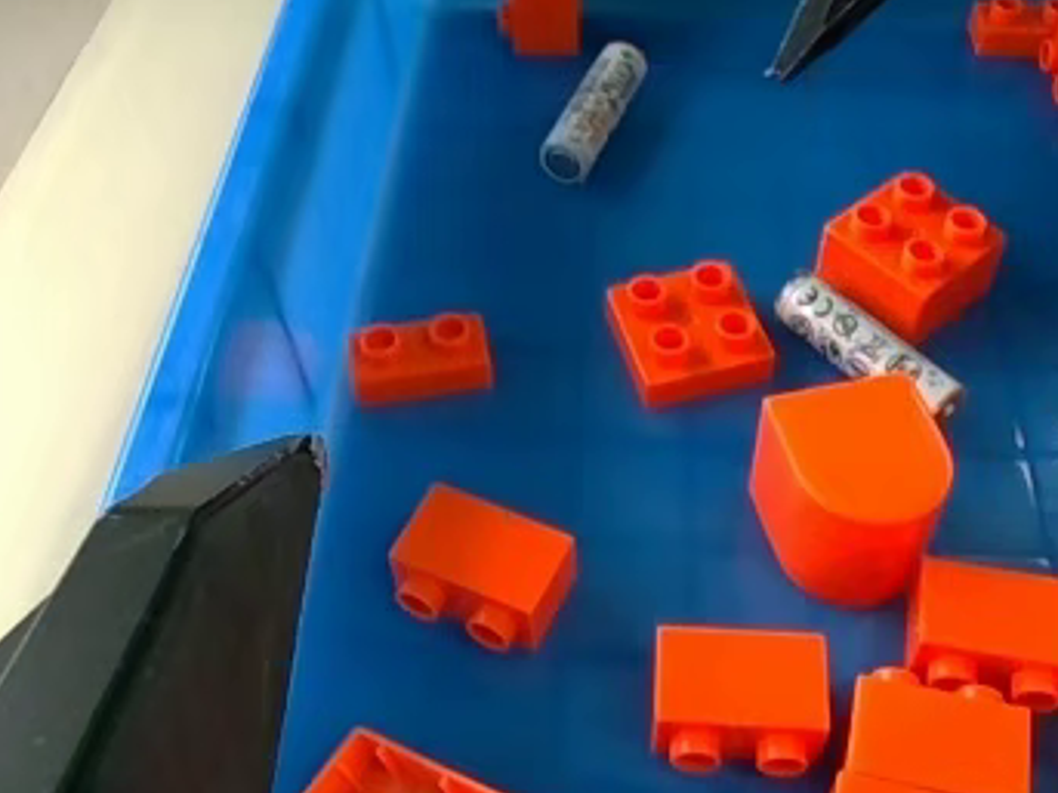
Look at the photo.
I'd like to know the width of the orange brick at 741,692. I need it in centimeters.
about 2.9 centimeters
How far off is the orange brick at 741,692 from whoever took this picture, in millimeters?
about 202 millimeters
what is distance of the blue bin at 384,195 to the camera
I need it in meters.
about 0.298 meters
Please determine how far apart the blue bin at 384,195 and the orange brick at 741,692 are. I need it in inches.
about 6.3 inches
